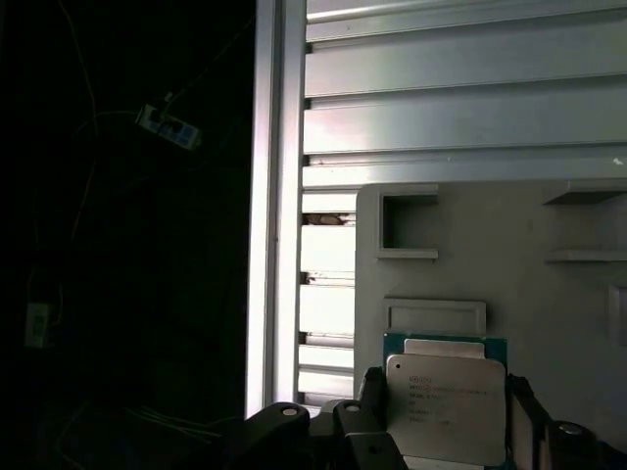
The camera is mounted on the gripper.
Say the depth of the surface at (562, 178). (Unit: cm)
approximately 22.5cm

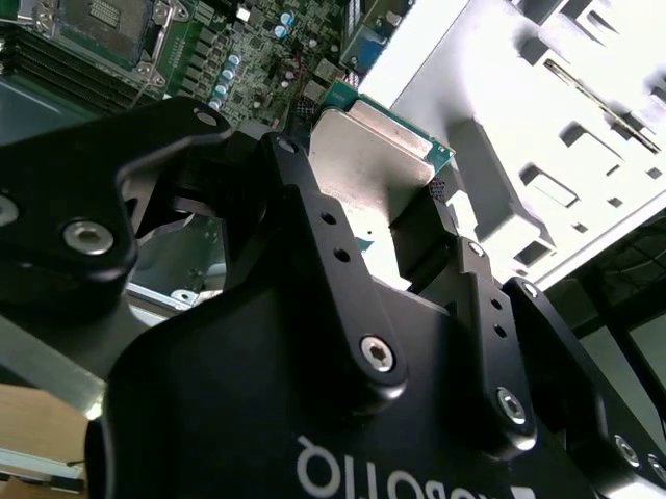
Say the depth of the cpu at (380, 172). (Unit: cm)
approximately 14.6cm

